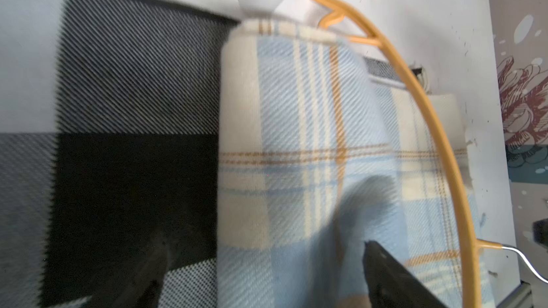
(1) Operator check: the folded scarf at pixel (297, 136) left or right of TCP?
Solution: Right
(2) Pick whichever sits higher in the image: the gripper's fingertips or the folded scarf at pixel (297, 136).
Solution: The folded scarf at pixel (297, 136)
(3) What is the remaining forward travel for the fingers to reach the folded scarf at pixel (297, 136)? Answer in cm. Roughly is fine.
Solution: 4 cm
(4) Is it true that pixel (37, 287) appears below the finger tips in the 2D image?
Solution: Yes
